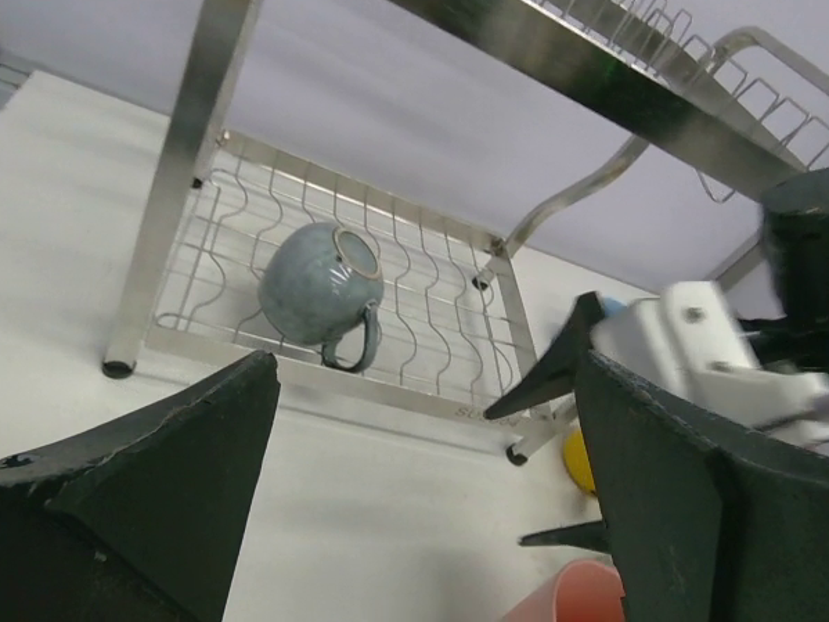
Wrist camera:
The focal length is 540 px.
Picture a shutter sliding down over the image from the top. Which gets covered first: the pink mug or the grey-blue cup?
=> The grey-blue cup.
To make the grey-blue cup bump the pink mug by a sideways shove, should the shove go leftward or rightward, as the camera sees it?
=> Rightward.
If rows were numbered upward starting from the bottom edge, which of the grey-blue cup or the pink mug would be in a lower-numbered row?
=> The pink mug.
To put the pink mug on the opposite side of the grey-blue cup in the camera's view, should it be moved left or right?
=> Left.
